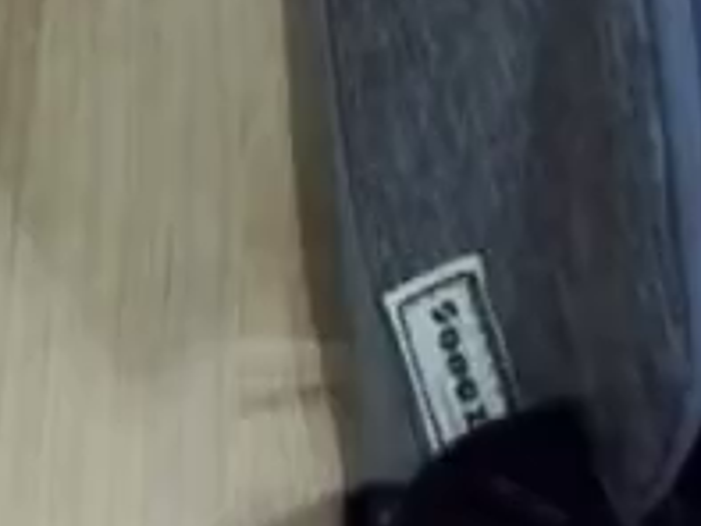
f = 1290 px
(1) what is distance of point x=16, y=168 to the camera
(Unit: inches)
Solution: 10.2
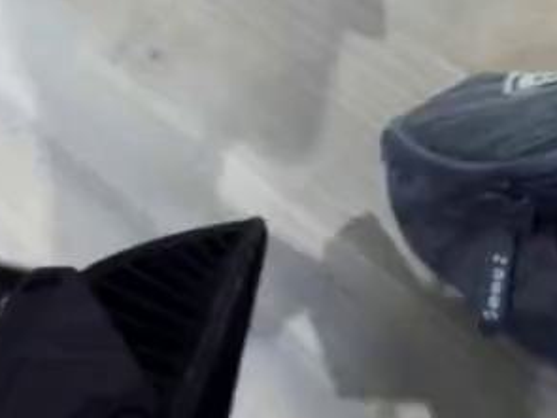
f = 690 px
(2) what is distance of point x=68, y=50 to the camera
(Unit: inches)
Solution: 14.3
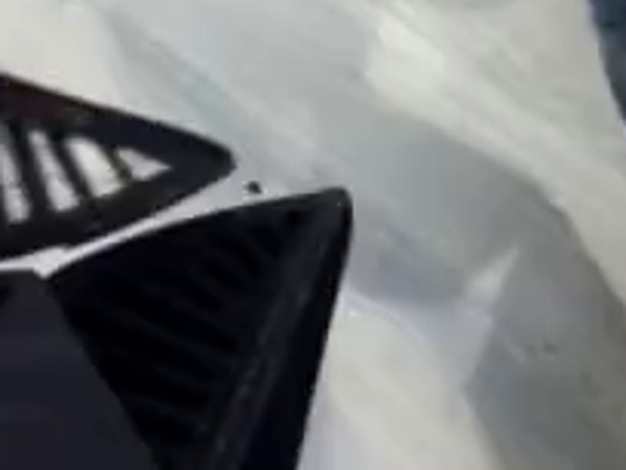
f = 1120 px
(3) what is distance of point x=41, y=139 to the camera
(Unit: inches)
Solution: 7.5
